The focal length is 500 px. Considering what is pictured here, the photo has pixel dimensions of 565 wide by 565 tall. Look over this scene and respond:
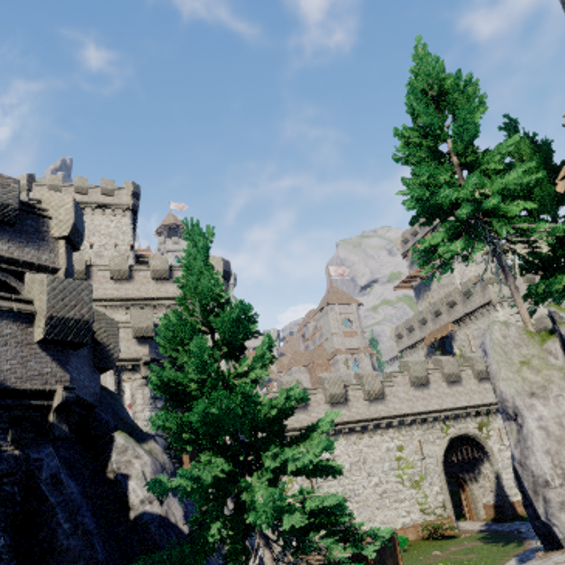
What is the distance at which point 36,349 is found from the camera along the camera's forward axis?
13.6 m

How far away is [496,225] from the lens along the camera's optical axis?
18.0 meters

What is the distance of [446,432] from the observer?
35504 millimetres

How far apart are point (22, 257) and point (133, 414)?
1558 centimetres

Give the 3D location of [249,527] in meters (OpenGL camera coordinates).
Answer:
(-0.75, -5.83, -11.29)

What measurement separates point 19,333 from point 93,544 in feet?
18.9

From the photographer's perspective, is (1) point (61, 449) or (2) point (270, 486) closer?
(2) point (270, 486)

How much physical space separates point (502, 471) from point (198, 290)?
1294 inches

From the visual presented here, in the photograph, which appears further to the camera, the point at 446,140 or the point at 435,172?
the point at 446,140

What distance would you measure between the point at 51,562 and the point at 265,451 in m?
5.66

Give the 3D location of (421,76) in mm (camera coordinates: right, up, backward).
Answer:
(5483, 7908, -19911)

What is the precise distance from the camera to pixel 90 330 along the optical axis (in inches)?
565

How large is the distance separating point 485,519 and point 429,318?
99.7 feet

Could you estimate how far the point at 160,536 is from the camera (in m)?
12.8

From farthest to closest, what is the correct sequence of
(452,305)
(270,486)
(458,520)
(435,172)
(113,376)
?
(452,305)
(458,520)
(113,376)
(435,172)
(270,486)

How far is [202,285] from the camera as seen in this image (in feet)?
41.3

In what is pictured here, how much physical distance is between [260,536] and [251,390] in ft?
11.2

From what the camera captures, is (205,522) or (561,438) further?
(561,438)

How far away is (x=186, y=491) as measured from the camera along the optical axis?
33.6ft

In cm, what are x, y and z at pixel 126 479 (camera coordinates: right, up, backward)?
(-444, -566, -1388)

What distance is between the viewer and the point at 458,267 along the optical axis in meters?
67.8

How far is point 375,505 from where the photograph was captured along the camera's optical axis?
31517 millimetres

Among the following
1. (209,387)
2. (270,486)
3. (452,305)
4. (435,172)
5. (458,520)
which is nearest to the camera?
(270,486)
